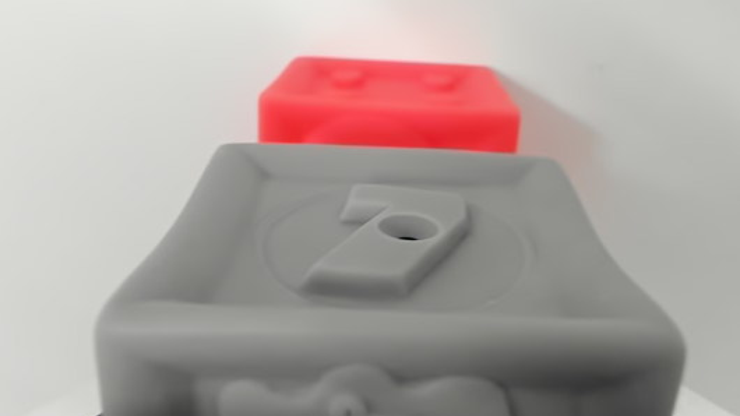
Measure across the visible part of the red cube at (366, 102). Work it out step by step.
Real span ≈ 5.2 cm
Edge pixels: (260, 98), (517, 109)
Apparent span = sqrt((517 - 260)^2 + (109 - 98)^2) = 257 px
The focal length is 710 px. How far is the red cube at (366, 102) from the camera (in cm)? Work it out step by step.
Distance = focal length * real span / apparent span = 710 * 5.2 / 257 = 14.4 cm
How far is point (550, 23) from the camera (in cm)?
18.8
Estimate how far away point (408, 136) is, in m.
0.144
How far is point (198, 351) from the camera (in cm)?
6.9
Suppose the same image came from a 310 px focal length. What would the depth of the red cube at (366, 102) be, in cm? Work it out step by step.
Distance = focal length * real span / apparent span = 310 * 5.2 / 257 = 6.3 cm
